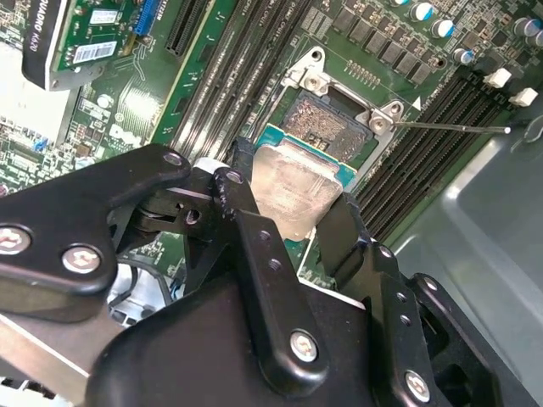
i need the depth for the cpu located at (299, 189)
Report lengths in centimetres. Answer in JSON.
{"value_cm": 14.5}

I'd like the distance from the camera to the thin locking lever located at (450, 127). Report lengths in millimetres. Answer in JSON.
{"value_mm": 190}

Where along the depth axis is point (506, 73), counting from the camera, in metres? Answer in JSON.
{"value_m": 0.169}

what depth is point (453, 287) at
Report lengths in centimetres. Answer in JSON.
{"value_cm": 18.3}

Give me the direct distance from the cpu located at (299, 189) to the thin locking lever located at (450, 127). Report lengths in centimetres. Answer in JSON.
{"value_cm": 10.7}

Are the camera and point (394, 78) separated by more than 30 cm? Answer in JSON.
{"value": false}

